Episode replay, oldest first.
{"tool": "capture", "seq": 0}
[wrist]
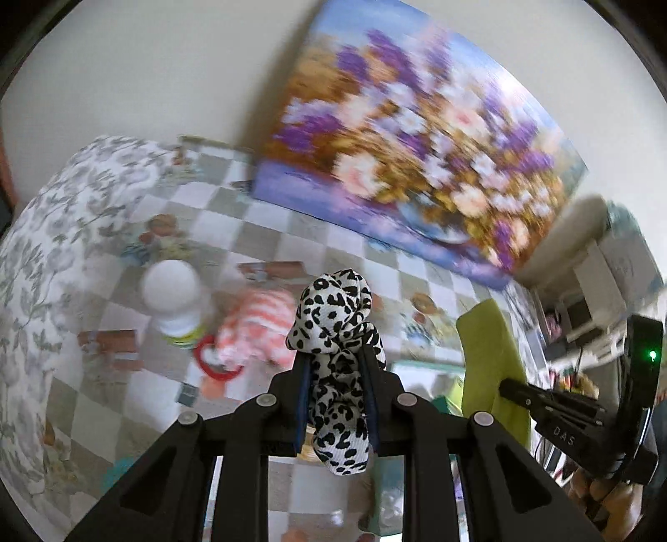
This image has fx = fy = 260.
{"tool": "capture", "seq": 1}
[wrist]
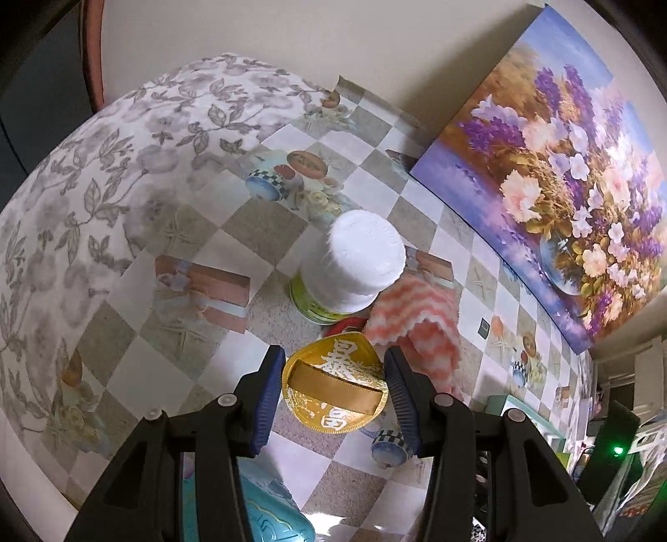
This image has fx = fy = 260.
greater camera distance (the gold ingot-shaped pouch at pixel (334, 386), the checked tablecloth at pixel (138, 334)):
checked tablecloth
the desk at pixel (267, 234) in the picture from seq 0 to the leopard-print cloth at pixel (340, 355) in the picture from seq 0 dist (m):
0.30
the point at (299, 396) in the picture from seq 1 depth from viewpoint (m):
0.11
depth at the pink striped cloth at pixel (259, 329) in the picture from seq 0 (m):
0.24
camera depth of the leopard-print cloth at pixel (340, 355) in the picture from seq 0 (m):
0.11
